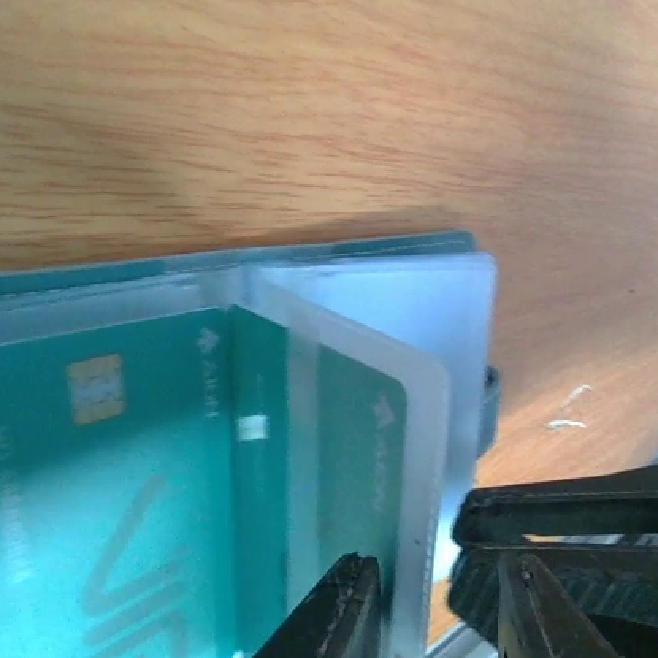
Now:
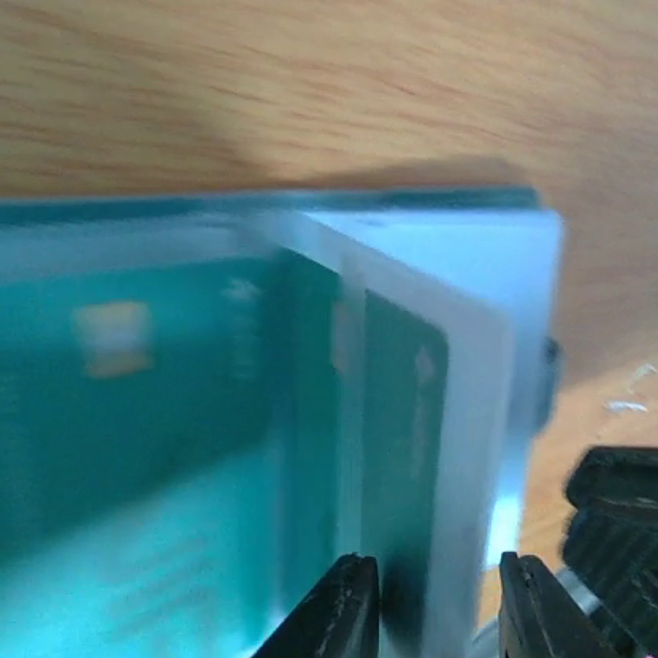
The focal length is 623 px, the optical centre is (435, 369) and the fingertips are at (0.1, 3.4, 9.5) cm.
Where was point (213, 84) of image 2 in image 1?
[177, 159]
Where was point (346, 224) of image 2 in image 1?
[300, 276]
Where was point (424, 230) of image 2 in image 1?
[370, 279]
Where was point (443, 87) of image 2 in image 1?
[384, 148]
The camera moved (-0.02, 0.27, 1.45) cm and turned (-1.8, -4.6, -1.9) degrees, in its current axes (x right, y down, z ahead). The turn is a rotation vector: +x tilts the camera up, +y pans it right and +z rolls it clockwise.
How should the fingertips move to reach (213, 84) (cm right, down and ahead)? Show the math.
Same point in image 1: (177, 159)
Lens distortion: small
Without the rotation = (177, 159) rotated by (1.8, 4.6, 1.9) degrees = (239, 136)
Shift in y = 136 - 84 = 52 px
Pixels from centre = 136 - 369 = -233 px
Depth = (focal length * move down - pixels from centre * move ahead) / shift = (623 * 0.27 - (-233) * 1.45) / 52 = (168.21 - (-337.85)) / 52 = 506.06 / 52 = 9.7 cm
Right of the camera = (x - centre x) * depth / focal length = (213 - 435) * 9.7 / 623 = -3.5 cm
Down from the camera = (y - centre y) * depth / focal length = (84 - 369) * 9.7 / 623 = -4.4 cm
Offset = (right, down, depth) - fingertips = (-3.5, -4.4, 9.7) - (0.1, 3.4, 9.5) = (-3.6, -7.8, 0.2) cm
Would closing now pinch that exact spot? no
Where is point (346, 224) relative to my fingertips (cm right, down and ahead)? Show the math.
Same point in image 1: (300, 276)
Lens distortion: small
Without the rotation = (300, 276) rotated by (1.8, 4.6, 1.9) degrees = (354, 254)
Shift in y = 254 - 224 = 30 px
Pixels from centre = 254 - 369 = -115 px
Depth = (focal length * move down - pixels from centre * move ahead) / shift = (623 * 0.27 - (-115) * 1.45) / 30 = (168.21 - (-166.75)) / 30 = 334.96 / 30 = 11.2 cm
Right of the camera = (x - centre x) * depth / focal length = (346 - 435) * 11.2 / 623 = -1.6 cm
Down from the camera = (y - centre y) * depth / focal length = (224 - 369) * 11.2 / 623 = -2.6 cm
Offset = (right, down, depth) - fingertips = (-1.6, -2.6, 11.2) - (0.1, 3.4, 9.5) = (-1.7, -6.0, 1.7) cm
Would closing now pinch that exact spot? no
